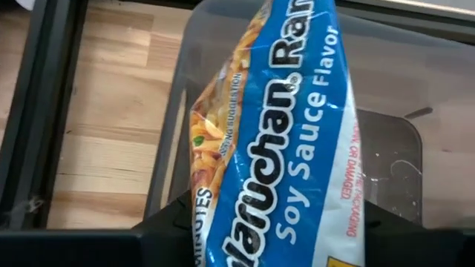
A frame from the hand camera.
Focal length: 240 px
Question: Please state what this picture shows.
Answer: The picture shows a blue Maruchan soy-sauce-flavored ramen packet above a translucent grey container on a wooden surface.

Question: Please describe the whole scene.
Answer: A blue ramen packet with white lettering and a picture of noodles fills the middle of the view. Behind it is a translucent grey container resting on a light wooden surface. Black bar-like parts are visible along the left side and the bottom edge.

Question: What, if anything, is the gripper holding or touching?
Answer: The gripper appears to be holding a blue ramen packet.

Question: State the up/down offset of the blue Maruchan soy-sauce ramen packet located at (282, 133) from the gripper's pointing line in the end effector's frame. Measure in cm.
Answer: up 3.6 centimetres

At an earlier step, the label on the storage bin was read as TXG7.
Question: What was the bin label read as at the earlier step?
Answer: TXG7

